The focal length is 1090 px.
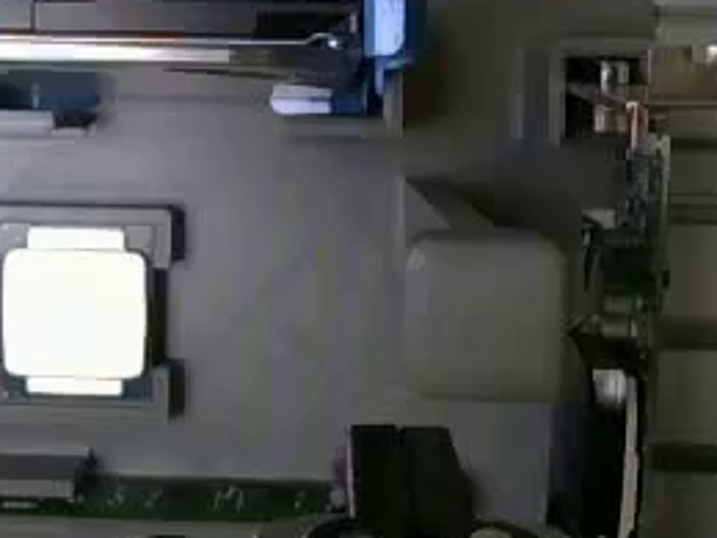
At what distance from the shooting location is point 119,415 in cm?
32.6

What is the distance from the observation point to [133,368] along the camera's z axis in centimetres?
32.1

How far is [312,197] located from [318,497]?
0.090m

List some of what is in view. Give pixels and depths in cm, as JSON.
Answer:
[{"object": "grey parts holder", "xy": [263, 277], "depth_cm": 33.1}, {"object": "ram", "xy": [155, 492], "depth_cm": 33.4}, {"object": "silver processor", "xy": [84, 313], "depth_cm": 31.8}, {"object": "hard drive", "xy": [84, 4], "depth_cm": 17.4}]

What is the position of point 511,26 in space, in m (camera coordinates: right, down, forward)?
(0.046, -0.073, 0.322)

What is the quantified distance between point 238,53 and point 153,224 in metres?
0.145

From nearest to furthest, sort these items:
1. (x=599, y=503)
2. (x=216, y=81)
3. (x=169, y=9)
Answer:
(x=169, y=9) < (x=599, y=503) < (x=216, y=81)

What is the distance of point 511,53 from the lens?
323mm

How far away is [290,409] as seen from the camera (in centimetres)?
33.7

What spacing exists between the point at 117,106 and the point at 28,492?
0.115m

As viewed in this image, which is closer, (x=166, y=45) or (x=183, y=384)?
(x=166, y=45)

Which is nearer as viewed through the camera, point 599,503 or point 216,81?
point 599,503

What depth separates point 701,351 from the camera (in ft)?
1.136

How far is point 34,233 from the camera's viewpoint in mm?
316

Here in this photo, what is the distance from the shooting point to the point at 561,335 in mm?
196

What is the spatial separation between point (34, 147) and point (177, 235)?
5.1 cm

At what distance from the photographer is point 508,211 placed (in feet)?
1.082

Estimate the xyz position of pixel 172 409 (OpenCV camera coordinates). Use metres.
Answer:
(-0.057, 0.042, 0.336)
